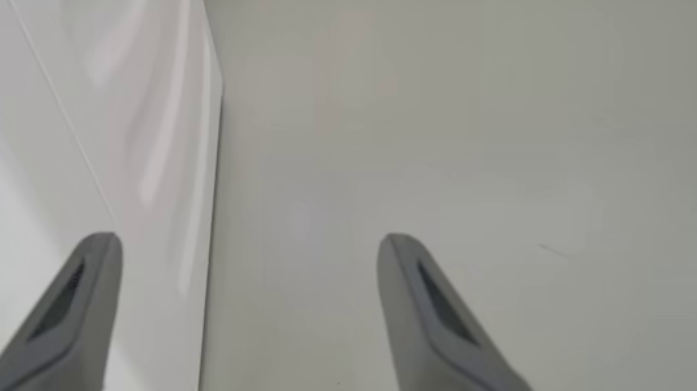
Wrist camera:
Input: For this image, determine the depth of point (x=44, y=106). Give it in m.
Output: 0.246m
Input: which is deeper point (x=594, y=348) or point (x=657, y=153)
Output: point (x=657, y=153)
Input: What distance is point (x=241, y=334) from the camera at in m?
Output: 0.502m
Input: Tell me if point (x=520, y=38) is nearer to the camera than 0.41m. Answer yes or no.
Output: no
